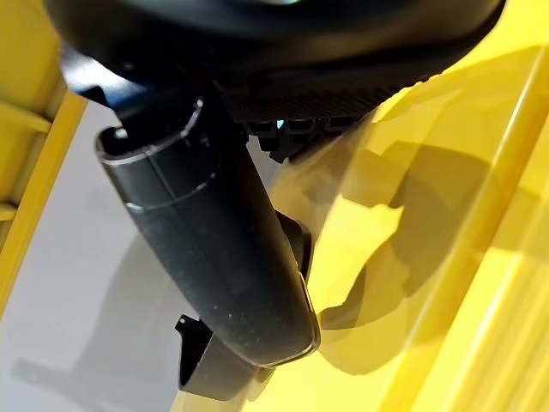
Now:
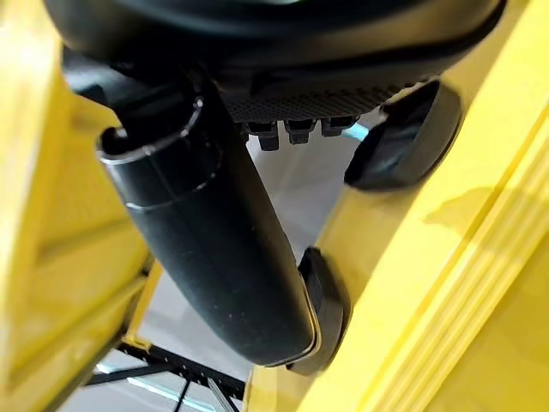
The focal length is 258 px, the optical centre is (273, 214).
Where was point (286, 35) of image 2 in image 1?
on the gripper
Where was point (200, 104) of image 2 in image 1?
on the gripper
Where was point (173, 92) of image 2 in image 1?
on the gripper
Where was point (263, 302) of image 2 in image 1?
on the gripper
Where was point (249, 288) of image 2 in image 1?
on the gripper
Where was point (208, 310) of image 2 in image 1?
on the gripper
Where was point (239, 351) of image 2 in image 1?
on the gripper
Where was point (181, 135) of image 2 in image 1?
on the gripper
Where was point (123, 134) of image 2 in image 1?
on the gripper
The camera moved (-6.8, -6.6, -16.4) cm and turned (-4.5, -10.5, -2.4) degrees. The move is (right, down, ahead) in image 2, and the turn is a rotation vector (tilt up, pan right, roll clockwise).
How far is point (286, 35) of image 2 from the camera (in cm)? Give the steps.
In image 1: it moves with the camera, so can't triangulate
Depth ≈ 4.4 cm
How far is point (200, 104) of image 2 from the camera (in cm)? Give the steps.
In image 1: it moves with the camera, so can't triangulate
Depth ≈ 4.9 cm
